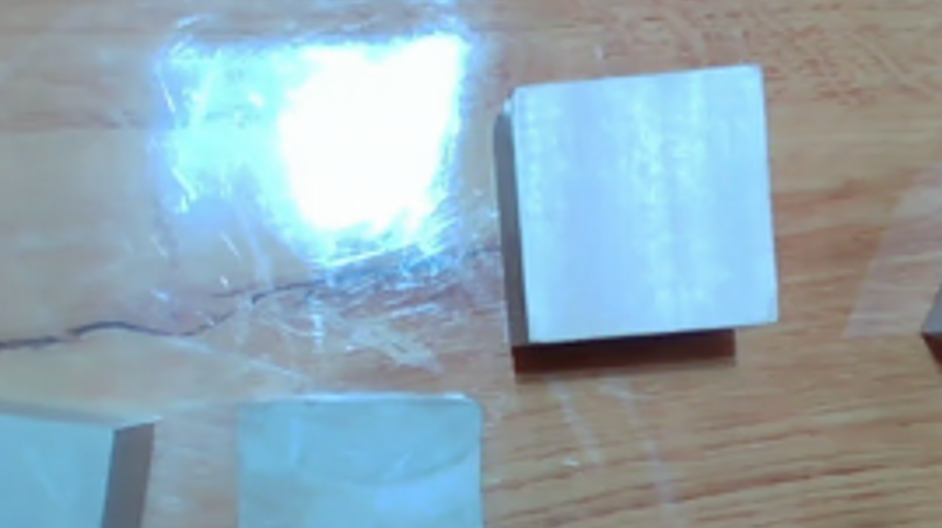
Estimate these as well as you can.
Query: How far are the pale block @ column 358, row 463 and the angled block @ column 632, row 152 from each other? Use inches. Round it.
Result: around 4 in
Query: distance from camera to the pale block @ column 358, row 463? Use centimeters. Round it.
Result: around 37 cm
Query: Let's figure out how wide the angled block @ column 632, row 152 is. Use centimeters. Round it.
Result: around 6 cm
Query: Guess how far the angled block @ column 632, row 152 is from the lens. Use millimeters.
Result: around 368 mm
